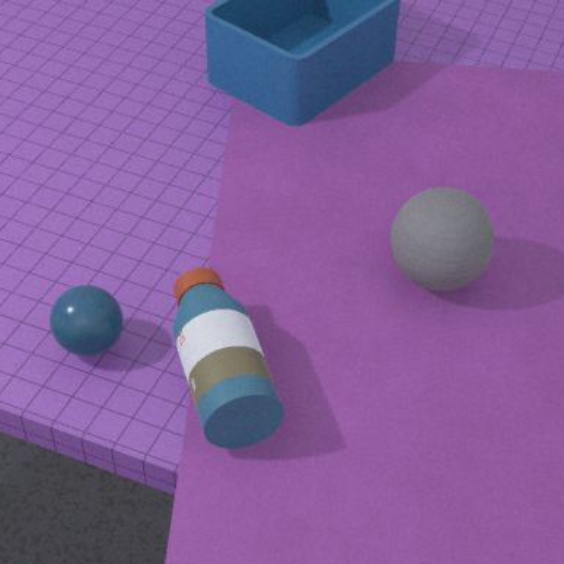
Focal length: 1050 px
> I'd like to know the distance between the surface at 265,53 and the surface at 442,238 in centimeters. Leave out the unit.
23
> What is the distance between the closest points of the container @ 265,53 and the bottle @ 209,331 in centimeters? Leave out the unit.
20
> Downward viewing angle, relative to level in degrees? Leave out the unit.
44
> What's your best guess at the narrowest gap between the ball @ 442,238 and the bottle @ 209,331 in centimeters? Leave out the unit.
11
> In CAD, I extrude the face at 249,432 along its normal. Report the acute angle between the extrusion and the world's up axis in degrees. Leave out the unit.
90
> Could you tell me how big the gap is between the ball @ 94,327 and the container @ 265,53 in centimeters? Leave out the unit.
24
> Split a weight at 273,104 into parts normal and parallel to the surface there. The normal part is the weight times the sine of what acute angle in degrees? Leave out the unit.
0
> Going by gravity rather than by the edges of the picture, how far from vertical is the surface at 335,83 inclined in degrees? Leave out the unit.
0
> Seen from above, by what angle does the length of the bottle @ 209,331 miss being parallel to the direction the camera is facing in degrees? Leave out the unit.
17
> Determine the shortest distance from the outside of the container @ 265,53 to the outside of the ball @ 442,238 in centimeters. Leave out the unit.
15
